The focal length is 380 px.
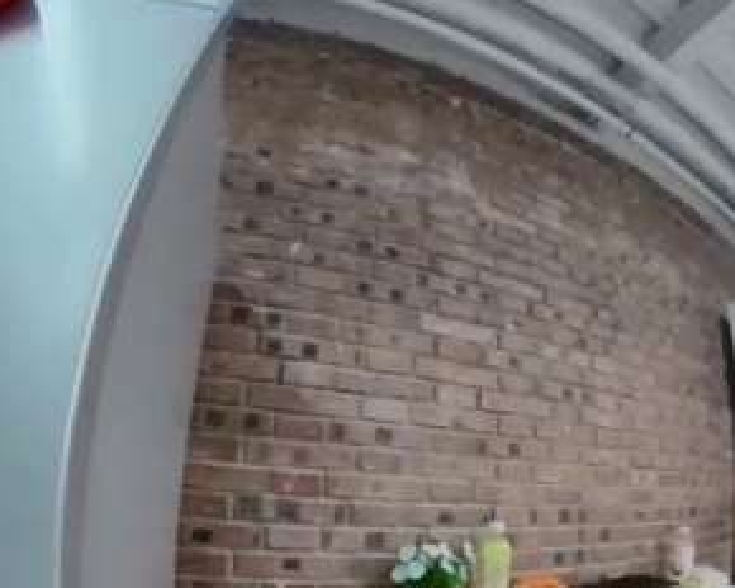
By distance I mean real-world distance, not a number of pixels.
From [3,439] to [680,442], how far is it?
1.705 metres

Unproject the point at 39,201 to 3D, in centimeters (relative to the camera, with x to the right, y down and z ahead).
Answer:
(-19.2, -6.9, 19.9)

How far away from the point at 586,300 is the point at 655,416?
0.477 m

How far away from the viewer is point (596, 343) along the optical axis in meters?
1.137

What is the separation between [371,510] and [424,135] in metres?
1.122

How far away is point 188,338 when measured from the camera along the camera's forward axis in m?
0.563

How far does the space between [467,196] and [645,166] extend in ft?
4.015

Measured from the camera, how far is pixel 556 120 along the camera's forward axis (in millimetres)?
1615

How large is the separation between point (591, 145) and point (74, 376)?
6.542 ft

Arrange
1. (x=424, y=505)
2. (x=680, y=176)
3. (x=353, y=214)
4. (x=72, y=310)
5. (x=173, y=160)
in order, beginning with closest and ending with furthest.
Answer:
(x=72, y=310) < (x=173, y=160) < (x=424, y=505) < (x=353, y=214) < (x=680, y=176)

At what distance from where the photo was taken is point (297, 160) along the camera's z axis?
1.069m

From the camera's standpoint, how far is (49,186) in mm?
205

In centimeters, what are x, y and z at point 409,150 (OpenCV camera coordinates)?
(12.5, -44.0, 121.4)

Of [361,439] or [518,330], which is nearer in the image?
[361,439]

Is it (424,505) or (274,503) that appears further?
(424,505)

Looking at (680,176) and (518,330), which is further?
(680,176)

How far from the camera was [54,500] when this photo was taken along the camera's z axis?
5.34 inches

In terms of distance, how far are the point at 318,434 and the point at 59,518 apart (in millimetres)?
663

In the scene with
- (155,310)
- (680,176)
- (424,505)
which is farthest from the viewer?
(680,176)

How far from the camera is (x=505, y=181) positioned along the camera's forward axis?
129.9 centimetres

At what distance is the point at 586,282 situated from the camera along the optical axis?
48.58 inches

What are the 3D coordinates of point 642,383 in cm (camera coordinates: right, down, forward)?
(94.7, 25.0, 114.4)

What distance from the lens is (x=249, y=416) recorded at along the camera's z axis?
2.433ft
